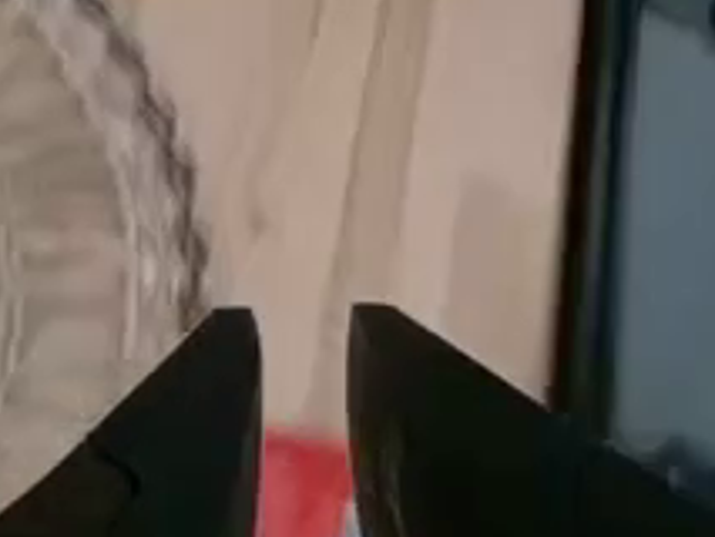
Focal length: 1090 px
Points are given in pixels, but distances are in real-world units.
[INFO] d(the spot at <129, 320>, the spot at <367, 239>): 10.3 centimetres.
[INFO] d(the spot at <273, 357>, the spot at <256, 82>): 10.7 centimetres.
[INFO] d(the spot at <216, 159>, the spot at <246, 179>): 1.4 centimetres.
